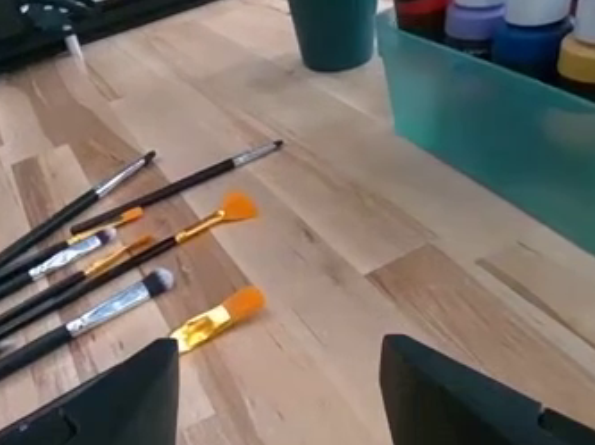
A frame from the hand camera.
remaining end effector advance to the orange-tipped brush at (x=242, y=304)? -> 13.3 centimeters
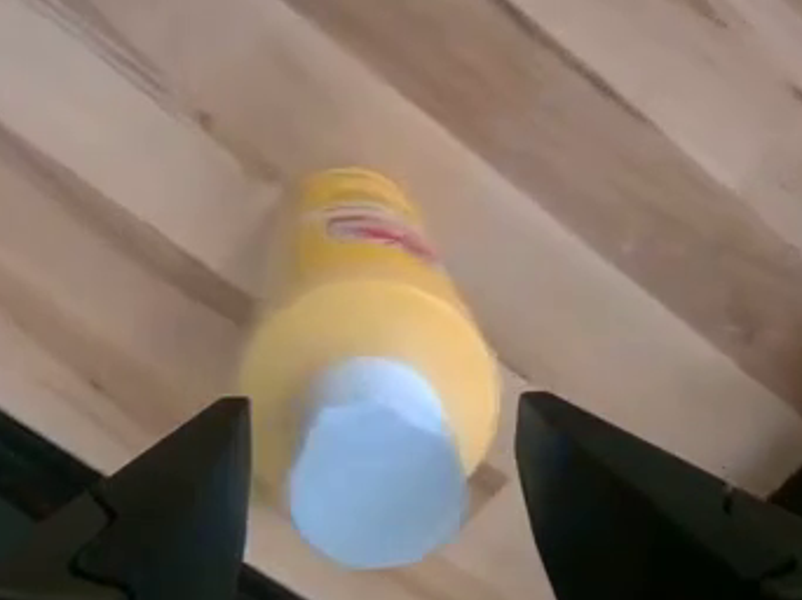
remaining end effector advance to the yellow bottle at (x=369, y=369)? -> 1.0 centimeters
